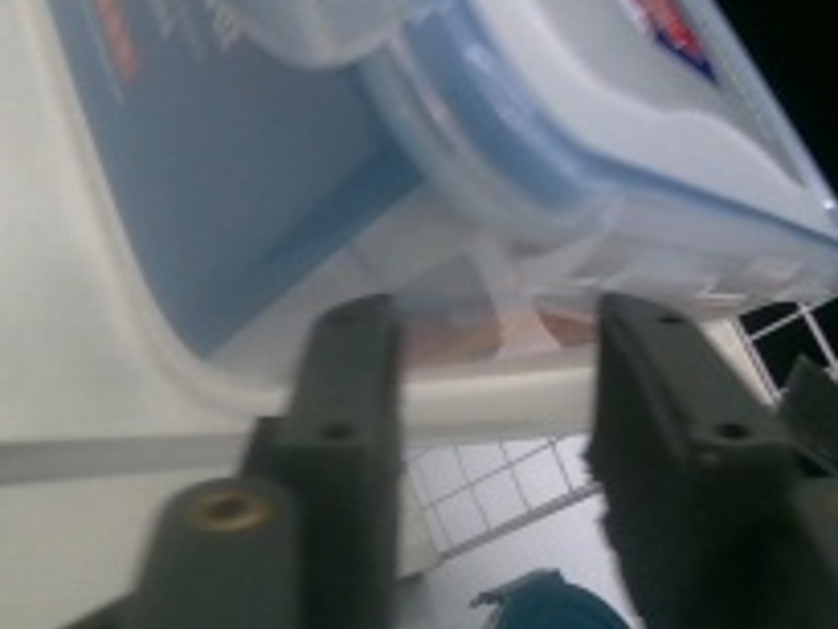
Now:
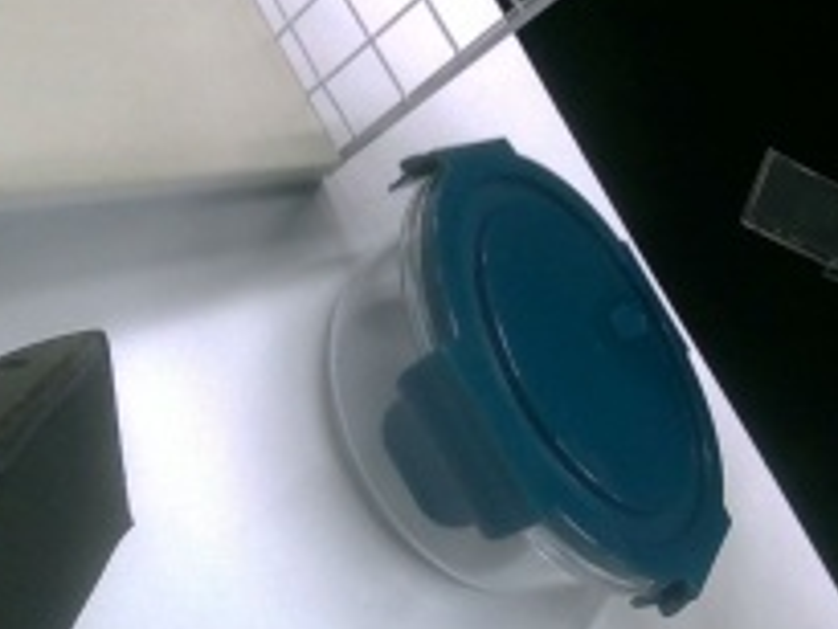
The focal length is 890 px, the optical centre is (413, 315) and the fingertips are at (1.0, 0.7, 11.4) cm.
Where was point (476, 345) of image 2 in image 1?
out of view
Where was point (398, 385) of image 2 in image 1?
out of view
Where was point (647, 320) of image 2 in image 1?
out of view
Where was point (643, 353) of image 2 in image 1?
out of view
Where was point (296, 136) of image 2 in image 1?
[411, 546]
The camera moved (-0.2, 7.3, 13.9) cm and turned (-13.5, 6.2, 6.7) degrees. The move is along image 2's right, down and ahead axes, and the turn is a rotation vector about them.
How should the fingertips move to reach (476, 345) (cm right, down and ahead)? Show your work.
Same point in image 1: out of view, so can't triangulate
Depth ≈ 23.1 cm
Right of the camera = (x − centre x) × depth ÷ focal length = (476 − 413) × 23.1 ÷ 890 = 1.6 cm
Down from the camera = (y − centre y) × depth ÷ focal length = (345 − 315) × 23.1 ÷ 890 = 0.8 cm
From the fingertips = (right, down, depth) − fingertips = (1.6, 0.8, 23.1) − (1.0, 0.7, 11.4) = (0.6, 0.1, 11.7) cm
Between the fingers? no
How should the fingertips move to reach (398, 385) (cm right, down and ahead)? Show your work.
Same point in image 1: out of view, so can't triangulate
Depth ≈ 22.6 cm
Right of the camera = (x − centre x) × depth ÷ focal length = (398 − 413) × 22.6 ÷ 890 = -0.4 cm
Down from the camera = (y − centre y) × depth ÷ focal length = (385 − 315) × 22.6 ÷ 890 = 1.8 cm
From the fingertips = (right, down, depth) − fingertips = (-0.4, 1.8, 22.6) − (1.0, 0.7, 11.4) = (-1.4, 1.1, 11.2) cm
Between the fingers? no
